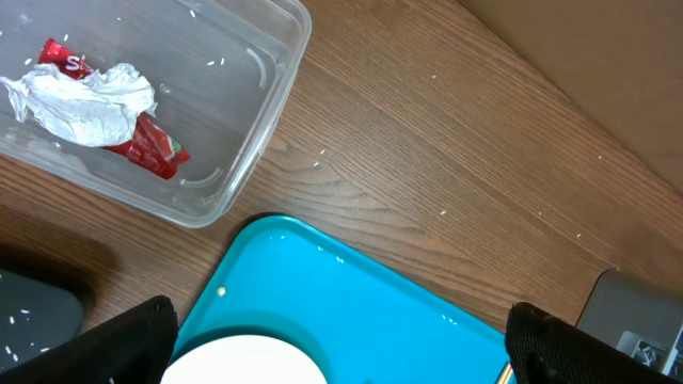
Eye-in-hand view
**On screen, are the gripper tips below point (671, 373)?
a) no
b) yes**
a

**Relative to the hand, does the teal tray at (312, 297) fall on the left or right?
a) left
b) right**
a

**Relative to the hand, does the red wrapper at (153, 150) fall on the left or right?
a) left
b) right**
a

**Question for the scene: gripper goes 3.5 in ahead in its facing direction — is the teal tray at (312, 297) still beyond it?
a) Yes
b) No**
a

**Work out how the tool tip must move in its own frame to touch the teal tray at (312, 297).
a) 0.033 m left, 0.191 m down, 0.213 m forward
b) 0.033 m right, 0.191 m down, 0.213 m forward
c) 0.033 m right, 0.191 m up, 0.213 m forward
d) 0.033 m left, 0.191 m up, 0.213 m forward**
a

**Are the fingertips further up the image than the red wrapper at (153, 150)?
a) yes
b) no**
b

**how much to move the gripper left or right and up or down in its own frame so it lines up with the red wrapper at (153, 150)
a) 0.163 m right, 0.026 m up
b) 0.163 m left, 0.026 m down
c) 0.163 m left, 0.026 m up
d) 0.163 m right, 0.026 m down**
b

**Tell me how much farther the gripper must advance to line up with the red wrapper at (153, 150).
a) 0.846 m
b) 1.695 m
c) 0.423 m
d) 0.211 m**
d

